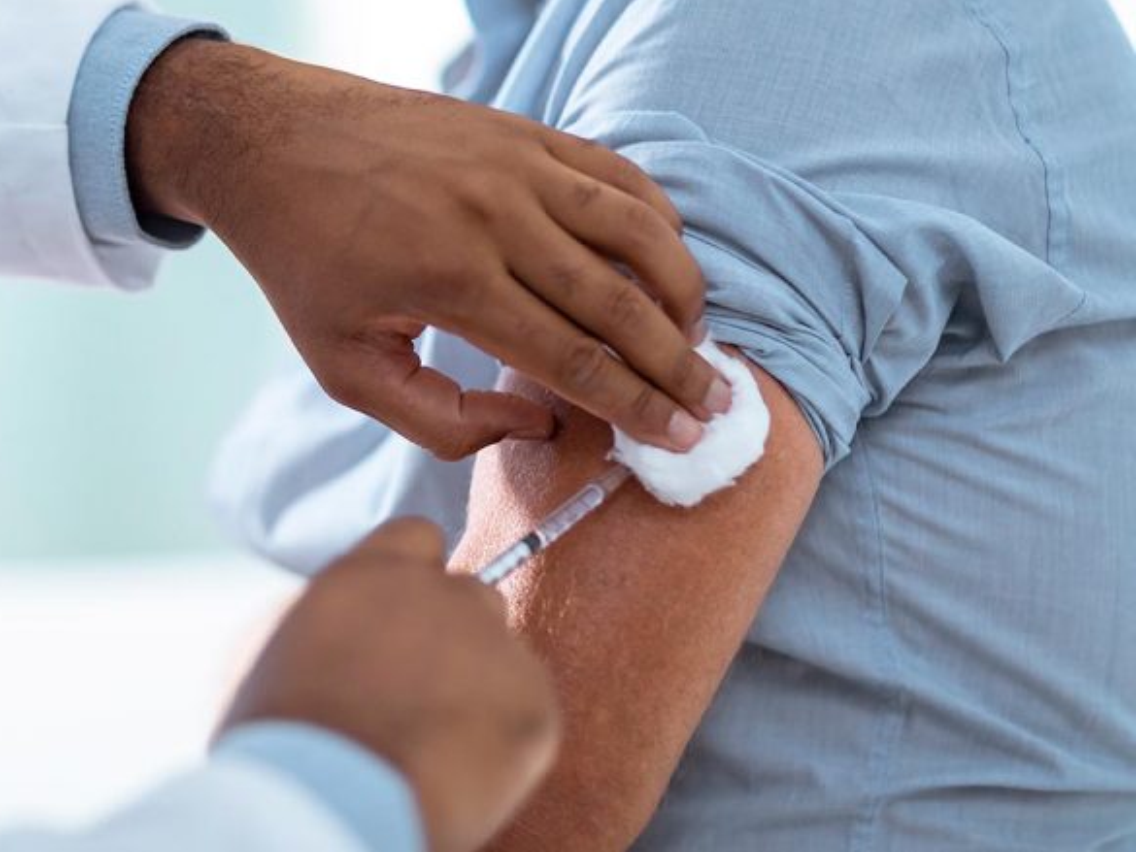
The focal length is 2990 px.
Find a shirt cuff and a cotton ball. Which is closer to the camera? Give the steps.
Shirt cuff: at (111, 127), depth ≈ 113.2 cm
Cotton ball: at (711, 447), depth ≈ 97.1 cm
Compare the depths: 97.1 < 113.2
Closer: cotton ball
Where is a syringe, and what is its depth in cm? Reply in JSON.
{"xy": [556, 524], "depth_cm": 100.2}
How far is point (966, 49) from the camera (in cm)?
104.4
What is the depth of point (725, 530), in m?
0.986
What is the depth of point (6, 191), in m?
1.165
